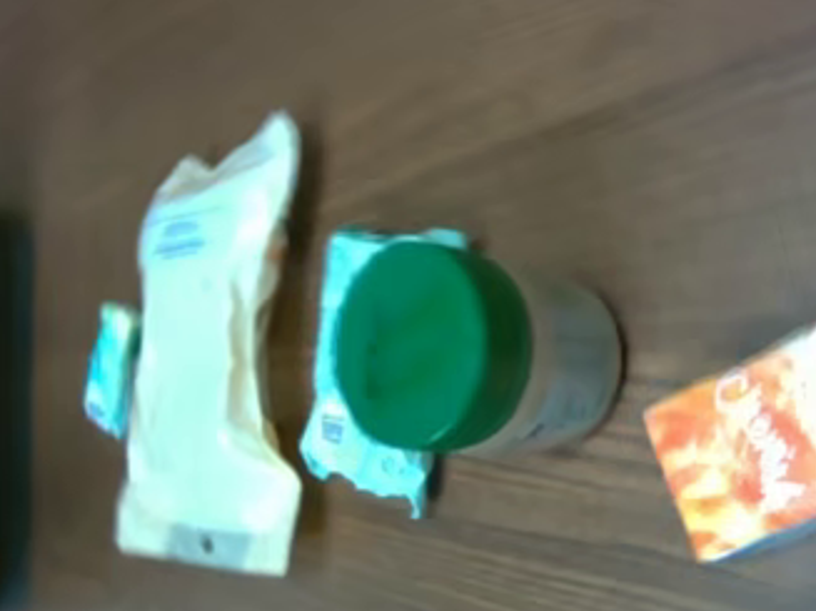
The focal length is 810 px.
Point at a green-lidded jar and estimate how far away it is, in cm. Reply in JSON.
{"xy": [475, 352], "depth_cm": 23.6}
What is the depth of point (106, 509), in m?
0.55
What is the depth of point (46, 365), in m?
0.62
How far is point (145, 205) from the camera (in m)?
0.53
